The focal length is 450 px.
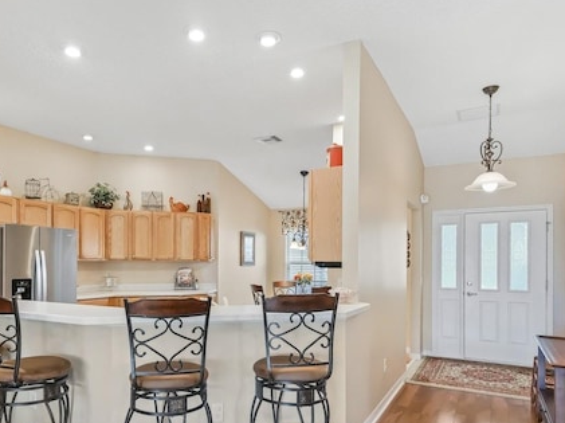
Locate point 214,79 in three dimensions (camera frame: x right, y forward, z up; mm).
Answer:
(-644, 4167, 1197)

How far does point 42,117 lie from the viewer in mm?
5001

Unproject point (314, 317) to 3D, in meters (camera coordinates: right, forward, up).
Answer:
(0.19, 2.70, -0.65)

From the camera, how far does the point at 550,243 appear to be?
5876 millimetres

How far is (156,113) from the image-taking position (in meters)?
5.04

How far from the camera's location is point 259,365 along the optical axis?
8.25ft

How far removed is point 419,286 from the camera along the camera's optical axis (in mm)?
6293

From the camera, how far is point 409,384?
491 cm

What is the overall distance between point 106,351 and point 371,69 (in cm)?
292

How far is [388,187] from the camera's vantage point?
14.4ft

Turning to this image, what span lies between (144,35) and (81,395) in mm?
2534

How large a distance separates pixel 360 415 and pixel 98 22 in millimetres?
3392

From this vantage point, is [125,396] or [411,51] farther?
[411,51]

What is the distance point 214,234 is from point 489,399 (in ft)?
14.0

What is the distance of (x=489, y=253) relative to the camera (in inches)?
242

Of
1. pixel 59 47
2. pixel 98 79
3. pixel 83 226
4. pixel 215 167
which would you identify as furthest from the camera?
pixel 215 167

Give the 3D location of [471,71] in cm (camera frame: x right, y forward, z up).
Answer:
(159, 416, 118)

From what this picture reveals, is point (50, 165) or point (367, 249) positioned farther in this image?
point (50, 165)

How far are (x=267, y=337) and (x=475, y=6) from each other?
2456mm

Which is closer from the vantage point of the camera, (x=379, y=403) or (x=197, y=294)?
(x=379, y=403)

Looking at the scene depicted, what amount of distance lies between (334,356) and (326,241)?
1.17 m

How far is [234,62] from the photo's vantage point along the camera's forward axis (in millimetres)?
3812

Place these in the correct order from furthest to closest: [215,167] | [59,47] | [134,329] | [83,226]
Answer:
1. [215,167]
2. [83,226]
3. [59,47]
4. [134,329]
